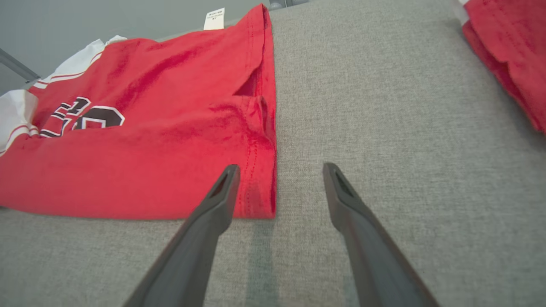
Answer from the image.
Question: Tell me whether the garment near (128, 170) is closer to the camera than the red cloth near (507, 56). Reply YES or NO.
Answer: NO.

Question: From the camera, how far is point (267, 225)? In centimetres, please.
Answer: 12.4 centimetres, roughly.

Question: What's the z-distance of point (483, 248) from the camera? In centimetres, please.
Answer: Around 9.4 centimetres.

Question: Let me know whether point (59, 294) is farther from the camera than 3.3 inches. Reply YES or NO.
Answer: YES.

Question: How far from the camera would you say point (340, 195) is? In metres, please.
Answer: Estimated at 0.082 metres.

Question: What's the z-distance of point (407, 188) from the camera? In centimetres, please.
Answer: That's 11.5 centimetres.

